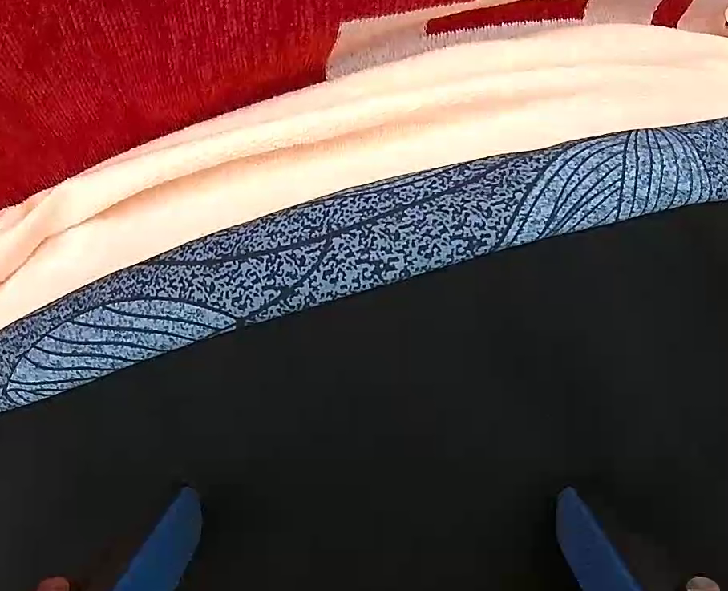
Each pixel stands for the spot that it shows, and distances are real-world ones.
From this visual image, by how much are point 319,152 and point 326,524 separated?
0.408 ft

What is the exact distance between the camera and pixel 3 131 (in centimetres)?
14.4

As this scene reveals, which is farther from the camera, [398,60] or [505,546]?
[398,60]

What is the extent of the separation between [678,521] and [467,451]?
0.064 metres

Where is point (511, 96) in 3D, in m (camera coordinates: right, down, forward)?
(0.055, -0.077, 0.173)

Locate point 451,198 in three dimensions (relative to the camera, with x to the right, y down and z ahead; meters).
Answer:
(0.024, -0.027, 0.133)

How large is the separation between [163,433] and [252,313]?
43mm

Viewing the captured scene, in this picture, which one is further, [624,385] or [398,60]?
[398,60]

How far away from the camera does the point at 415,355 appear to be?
12.9 cm

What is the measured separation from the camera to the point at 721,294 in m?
0.127

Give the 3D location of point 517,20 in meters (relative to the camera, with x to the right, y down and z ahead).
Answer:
(0.061, -0.115, 0.174)

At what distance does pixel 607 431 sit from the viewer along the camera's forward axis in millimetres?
116

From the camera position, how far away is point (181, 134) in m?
0.179

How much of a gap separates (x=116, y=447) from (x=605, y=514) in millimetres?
132

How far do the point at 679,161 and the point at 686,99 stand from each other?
0.071m

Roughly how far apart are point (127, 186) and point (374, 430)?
0.133 m

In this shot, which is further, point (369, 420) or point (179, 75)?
point (179, 75)

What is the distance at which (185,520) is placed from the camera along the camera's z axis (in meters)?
0.100

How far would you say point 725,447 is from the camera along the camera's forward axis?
109 mm

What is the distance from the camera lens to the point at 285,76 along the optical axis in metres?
0.175

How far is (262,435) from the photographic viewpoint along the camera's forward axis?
4.96 inches
